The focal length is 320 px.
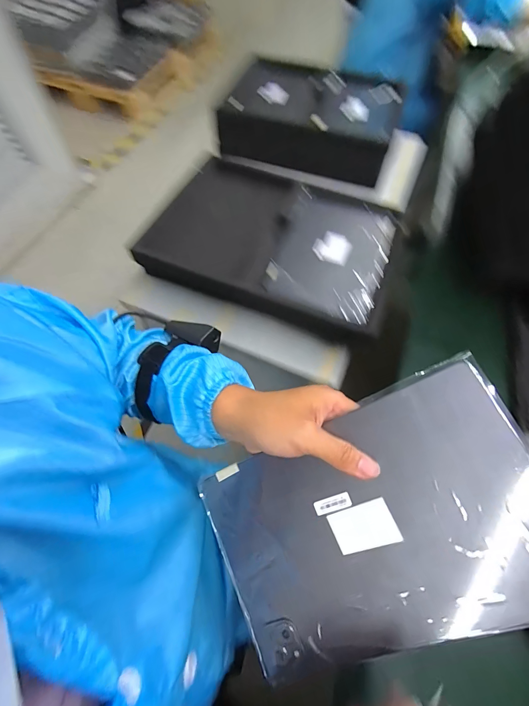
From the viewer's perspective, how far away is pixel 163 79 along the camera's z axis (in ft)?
5.933

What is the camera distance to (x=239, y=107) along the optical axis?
0.755 meters

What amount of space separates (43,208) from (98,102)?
897mm

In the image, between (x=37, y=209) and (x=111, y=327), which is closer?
(x=111, y=327)

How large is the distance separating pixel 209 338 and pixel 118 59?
2.381 m

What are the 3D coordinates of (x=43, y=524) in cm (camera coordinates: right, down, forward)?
(-12.6, 9.8, 18.1)

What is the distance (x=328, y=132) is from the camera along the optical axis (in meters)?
0.728

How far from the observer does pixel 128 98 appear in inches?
69.17

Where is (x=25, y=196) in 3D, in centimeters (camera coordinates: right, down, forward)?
(-95.3, -62.2, 126.2)

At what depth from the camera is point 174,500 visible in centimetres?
30.6

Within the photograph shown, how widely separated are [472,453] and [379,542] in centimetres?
9.8

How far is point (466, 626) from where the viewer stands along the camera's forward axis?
0.215 meters

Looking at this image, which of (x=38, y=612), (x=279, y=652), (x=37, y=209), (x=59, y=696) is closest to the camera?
(x=38, y=612)

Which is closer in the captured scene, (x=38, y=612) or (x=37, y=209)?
(x=38, y=612)

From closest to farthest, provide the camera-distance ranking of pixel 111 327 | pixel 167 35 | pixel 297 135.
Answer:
pixel 111 327 < pixel 297 135 < pixel 167 35

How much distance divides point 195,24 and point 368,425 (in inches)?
103.49

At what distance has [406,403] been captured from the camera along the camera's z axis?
10.02 inches

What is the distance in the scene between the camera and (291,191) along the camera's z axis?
1.999 ft

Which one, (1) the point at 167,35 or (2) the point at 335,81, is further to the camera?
(1) the point at 167,35

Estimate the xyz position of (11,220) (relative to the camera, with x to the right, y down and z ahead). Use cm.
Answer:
(-100.6, -52.6, 125.6)

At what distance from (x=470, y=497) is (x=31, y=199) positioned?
65.80 inches

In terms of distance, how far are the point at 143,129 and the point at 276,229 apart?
154.4cm

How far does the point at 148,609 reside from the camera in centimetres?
27.2
